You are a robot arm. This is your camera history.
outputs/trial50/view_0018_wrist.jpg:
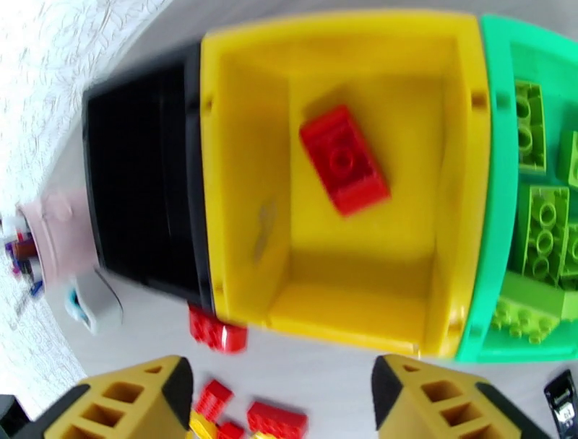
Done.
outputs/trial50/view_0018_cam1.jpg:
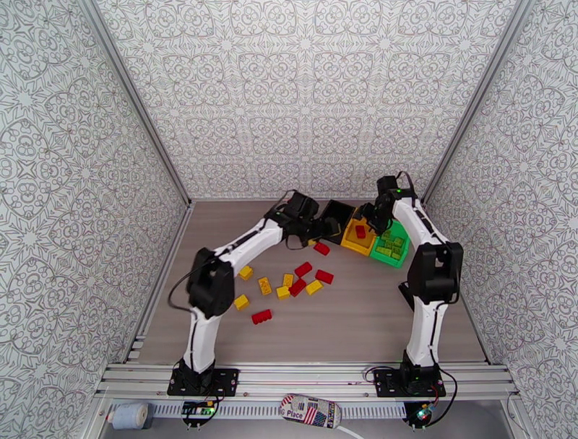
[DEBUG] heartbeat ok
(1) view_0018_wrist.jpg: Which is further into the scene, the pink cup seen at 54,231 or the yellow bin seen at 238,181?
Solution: the pink cup
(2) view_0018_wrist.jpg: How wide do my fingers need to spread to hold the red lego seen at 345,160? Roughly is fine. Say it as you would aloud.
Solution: three centimetres
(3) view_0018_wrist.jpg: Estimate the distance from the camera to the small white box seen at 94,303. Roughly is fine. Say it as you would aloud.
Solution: thirty-two centimetres
